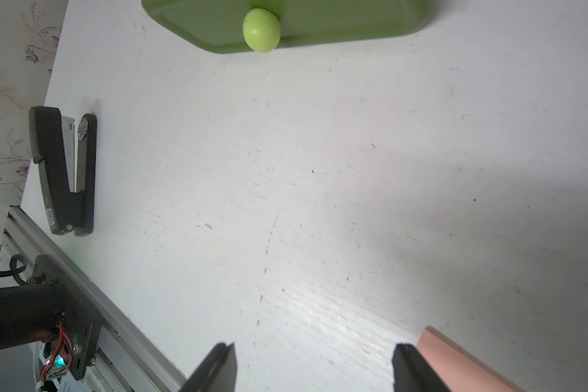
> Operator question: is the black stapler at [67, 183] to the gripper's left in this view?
yep
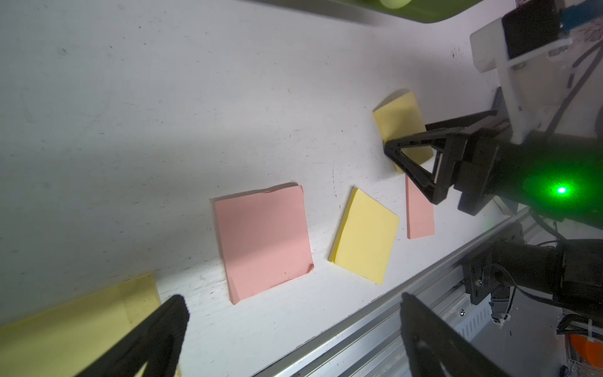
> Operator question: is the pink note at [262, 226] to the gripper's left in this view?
yep
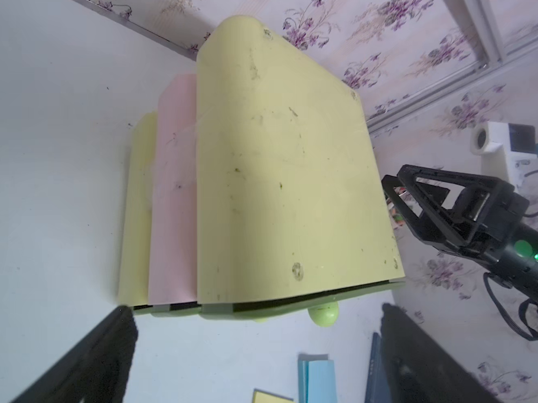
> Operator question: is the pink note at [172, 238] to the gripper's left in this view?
yep
